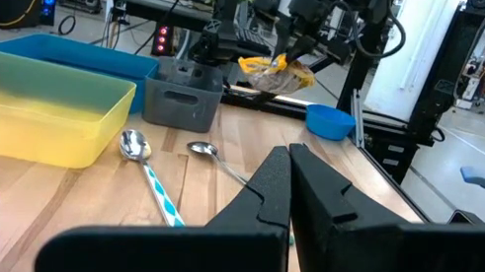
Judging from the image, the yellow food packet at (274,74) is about 121 millimetres long.
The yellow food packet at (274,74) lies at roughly 565 millimetres from the camera.
